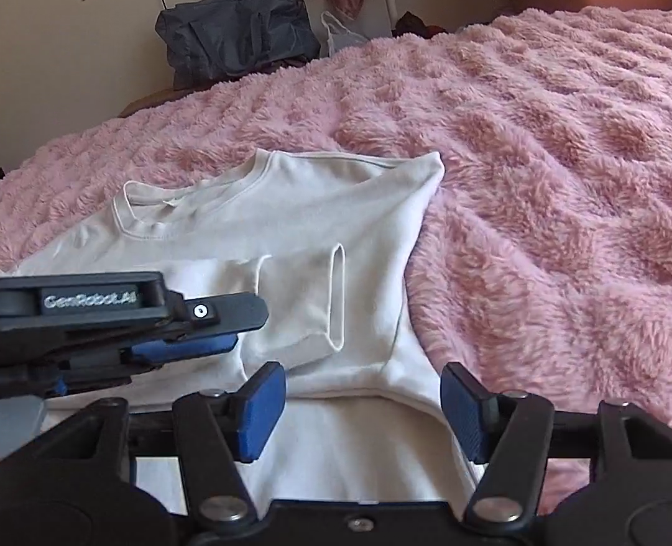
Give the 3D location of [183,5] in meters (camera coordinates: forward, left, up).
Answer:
(1.312, 0.525, 0.894)

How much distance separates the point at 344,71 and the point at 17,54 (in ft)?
5.59

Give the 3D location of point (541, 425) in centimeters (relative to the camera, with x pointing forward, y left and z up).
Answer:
(7.7, -3.8, -2.9)

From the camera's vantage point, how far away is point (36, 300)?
5.45 inches

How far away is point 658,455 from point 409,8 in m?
1.65

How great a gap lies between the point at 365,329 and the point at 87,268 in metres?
0.31

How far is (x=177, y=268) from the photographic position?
35.5cm

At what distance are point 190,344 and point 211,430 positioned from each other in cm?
15.7

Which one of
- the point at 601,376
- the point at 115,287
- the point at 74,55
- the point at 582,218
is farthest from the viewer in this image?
the point at 74,55

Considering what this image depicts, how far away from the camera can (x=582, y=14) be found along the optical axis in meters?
0.71

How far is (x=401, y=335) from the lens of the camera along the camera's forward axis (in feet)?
0.83

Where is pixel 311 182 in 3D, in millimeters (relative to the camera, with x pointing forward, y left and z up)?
(419, 23, 83)

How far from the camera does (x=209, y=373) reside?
10.06 inches

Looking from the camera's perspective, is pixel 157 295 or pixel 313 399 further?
pixel 313 399

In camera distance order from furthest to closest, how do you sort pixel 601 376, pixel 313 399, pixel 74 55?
1. pixel 74 55
2. pixel 313 399
3. pixel 601 376

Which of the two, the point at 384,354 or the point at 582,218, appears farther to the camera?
the point at 582,218

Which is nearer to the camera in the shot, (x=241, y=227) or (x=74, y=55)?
(x=241, y=227)

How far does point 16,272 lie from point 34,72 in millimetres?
1666

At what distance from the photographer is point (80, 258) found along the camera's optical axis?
1.451ft

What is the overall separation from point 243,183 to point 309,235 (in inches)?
4.70

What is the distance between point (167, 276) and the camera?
0.35 metres

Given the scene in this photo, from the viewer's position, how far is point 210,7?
4.276 ft

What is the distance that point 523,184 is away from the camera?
32.4 centimetres
